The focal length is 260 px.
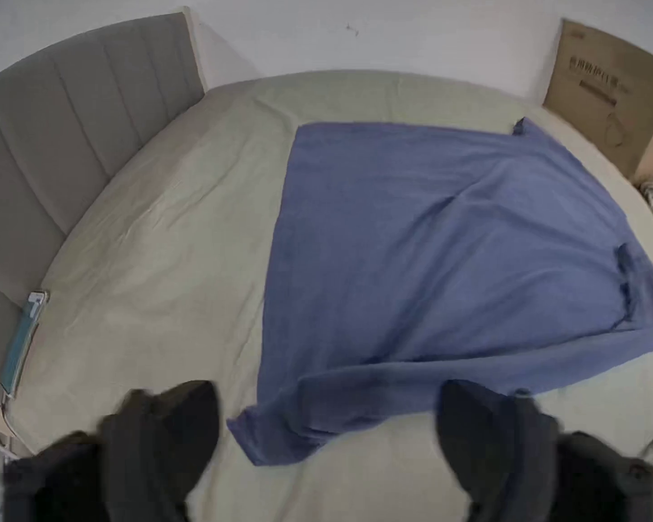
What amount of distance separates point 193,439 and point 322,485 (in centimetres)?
11.1

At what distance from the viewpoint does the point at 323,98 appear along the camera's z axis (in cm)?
54.1

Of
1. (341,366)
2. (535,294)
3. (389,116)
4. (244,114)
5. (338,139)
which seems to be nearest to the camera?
(341,366)

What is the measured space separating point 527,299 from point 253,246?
10.96 inches

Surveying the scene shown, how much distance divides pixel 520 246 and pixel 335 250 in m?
0.21

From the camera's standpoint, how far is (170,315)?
206mm

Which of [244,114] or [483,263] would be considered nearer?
[483,263]

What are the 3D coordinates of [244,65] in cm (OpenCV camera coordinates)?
(-31.3, -76.0, 77.6)

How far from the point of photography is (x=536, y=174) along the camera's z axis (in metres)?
0.34

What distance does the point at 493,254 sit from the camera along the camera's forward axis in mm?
228

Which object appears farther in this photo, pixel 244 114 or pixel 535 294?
pixel 244 114

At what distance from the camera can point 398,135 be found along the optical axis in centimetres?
39.3

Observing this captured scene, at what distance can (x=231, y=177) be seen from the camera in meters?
0.33

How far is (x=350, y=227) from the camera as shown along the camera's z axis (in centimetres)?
25.9

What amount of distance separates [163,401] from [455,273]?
0.23 meters

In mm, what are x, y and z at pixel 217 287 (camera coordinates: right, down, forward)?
(-101, 24, 223)

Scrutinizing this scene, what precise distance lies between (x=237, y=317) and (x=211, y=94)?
910mm

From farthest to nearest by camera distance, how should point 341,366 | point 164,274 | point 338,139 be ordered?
1. point 338,139
2. point 164,274
3. point 341,366

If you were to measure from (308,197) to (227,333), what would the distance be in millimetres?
176

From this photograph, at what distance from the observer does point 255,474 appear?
0.13m

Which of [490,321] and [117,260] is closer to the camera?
[490,321]

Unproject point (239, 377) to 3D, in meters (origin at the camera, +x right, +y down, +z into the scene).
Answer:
(-0.065, 0.087, 0.173)

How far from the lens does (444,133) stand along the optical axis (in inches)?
15.79
